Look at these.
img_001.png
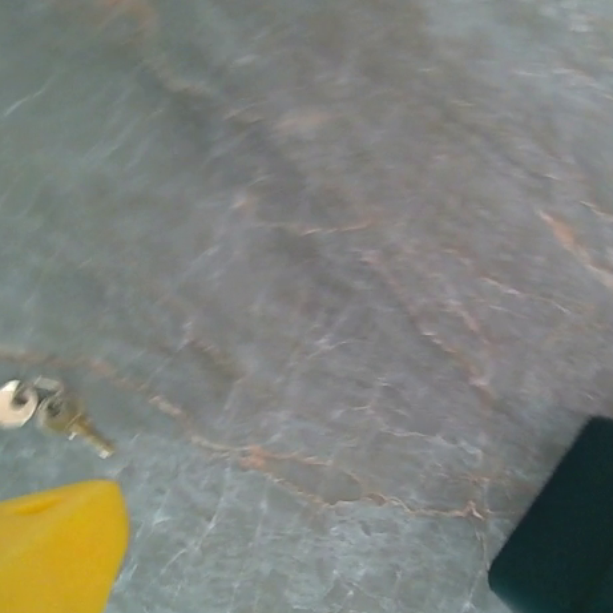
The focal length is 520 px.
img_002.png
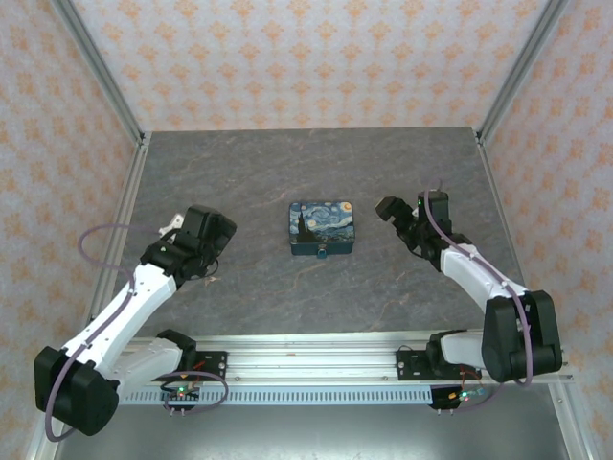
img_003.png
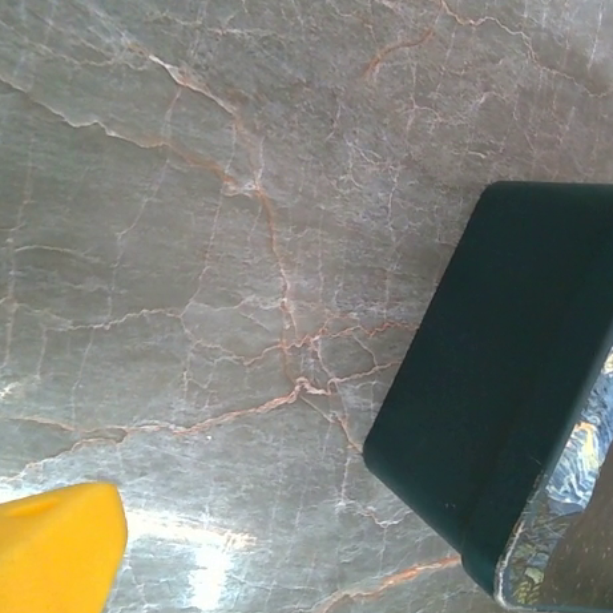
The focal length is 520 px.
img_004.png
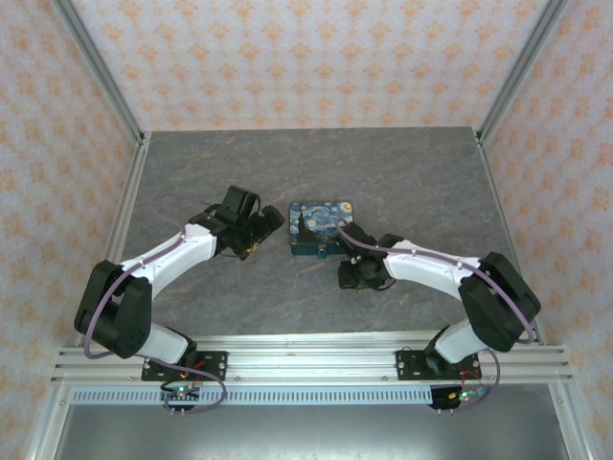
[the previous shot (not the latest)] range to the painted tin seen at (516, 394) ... 0.151 m
